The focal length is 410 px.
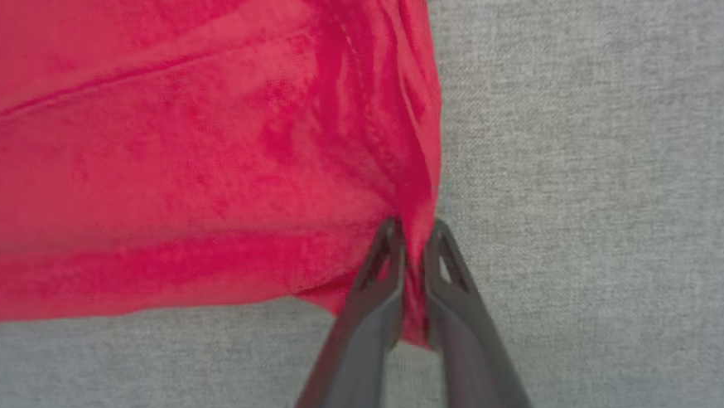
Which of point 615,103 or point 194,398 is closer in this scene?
point 615,103

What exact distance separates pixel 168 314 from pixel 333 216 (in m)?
0.061

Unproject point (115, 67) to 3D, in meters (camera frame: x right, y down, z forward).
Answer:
(-0.064, -0.035, 0.108)

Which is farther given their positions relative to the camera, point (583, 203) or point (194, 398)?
point (194, 398)

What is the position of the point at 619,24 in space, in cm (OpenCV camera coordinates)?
(6.7, -4.7, 9.8)

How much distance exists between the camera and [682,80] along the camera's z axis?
0.099 metres

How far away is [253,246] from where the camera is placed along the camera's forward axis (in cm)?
11.5

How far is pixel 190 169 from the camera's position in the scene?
111mm

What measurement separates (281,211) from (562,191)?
7.6 centimetres

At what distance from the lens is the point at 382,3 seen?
9.1cm

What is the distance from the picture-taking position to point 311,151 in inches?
4.17

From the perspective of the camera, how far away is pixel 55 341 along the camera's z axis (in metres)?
0.134

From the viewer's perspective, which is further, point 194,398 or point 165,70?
point 194,398

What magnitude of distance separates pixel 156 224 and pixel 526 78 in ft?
0.353

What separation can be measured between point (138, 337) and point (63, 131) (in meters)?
0.063

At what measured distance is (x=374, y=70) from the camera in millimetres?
92

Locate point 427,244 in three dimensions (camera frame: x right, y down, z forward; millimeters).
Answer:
(15, 9, 94)

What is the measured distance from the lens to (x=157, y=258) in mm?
119

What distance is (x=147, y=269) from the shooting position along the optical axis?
0.119 meters

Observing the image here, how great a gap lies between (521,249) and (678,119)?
0.055m

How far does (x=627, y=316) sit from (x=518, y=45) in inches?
3.30
